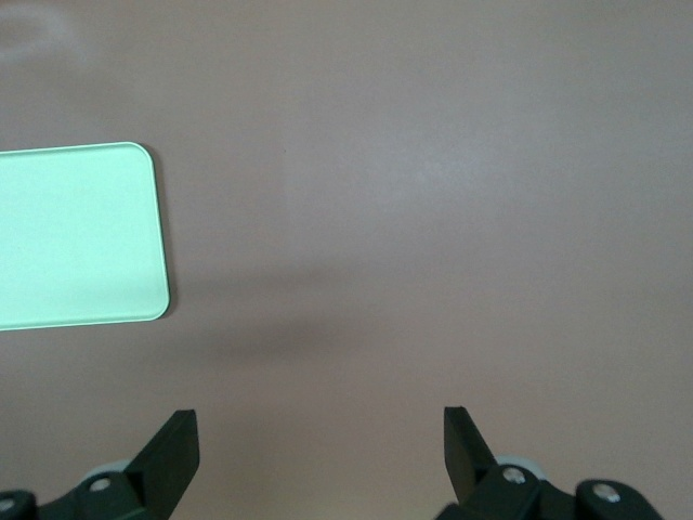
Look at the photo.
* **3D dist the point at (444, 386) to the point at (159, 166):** 0.546 m
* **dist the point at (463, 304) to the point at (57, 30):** 0.715 m
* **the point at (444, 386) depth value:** 0.651 m
